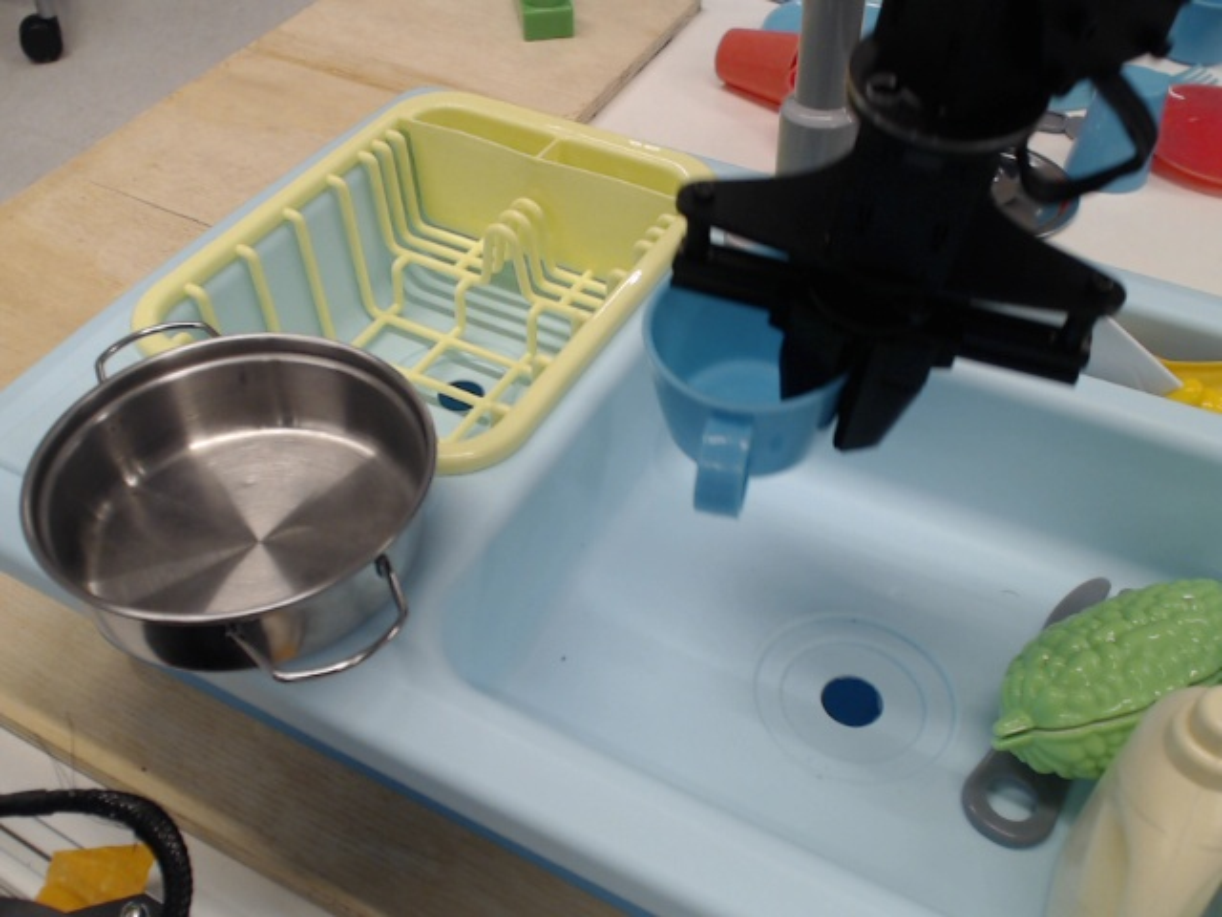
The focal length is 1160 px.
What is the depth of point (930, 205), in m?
0.245
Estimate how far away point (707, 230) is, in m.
0.281
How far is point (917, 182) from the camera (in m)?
0.241
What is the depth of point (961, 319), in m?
0.280
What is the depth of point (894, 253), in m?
0.258
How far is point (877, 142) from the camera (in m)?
0.236
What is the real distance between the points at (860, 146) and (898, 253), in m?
0.029
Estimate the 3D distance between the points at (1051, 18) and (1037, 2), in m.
0.008
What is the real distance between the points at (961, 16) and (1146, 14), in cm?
3.5
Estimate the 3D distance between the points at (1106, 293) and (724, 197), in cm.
8.9
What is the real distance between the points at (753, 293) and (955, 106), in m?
0.080
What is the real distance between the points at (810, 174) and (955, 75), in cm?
6.6
